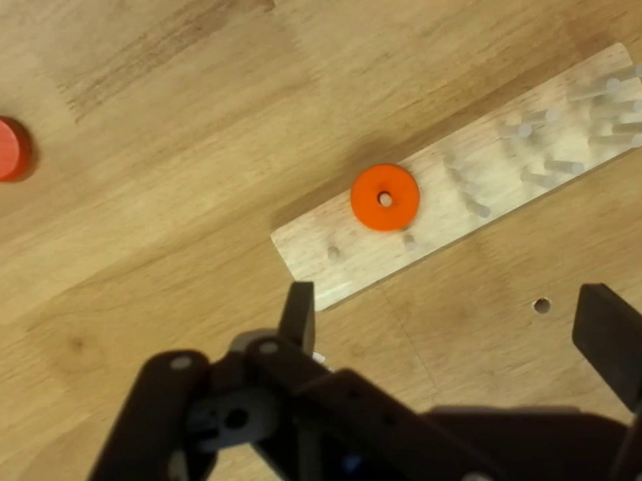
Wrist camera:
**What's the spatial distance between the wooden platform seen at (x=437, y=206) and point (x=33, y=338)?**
Somewhere around 25.7 centimeters.

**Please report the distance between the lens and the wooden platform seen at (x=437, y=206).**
Somewhere near 27.2 centimeters.

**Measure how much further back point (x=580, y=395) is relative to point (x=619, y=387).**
Around 16.6 centimeters deeper.

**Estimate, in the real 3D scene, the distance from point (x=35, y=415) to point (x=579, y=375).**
Around 34.1 centimeters.

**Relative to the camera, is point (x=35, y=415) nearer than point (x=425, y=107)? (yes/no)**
No

